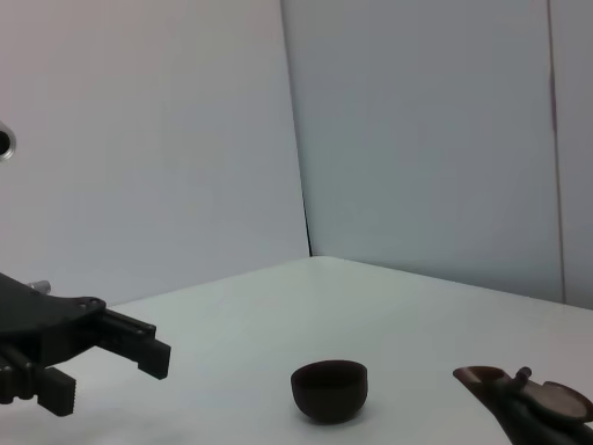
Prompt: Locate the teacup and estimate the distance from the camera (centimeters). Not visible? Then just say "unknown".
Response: column 330, row 389, 45 centimeters

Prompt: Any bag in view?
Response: Nope

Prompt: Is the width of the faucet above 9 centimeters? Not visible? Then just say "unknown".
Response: unknown

